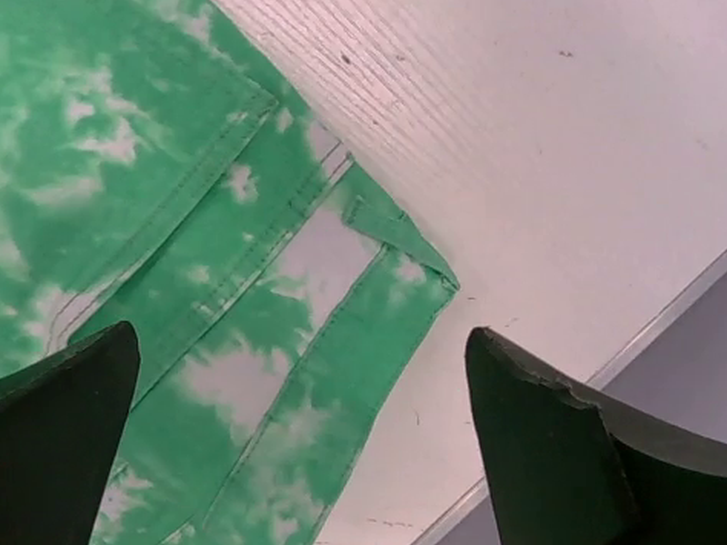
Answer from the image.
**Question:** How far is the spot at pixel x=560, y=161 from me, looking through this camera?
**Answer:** I'd say 269 millimetres.

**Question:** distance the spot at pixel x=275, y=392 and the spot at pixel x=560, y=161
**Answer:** 158 millimetres

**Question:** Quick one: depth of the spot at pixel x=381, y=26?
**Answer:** It's 242 millimetres away.

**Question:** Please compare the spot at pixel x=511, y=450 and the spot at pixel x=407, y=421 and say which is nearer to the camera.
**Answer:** The spot at pixel x=511, y=450 is the nearer one.

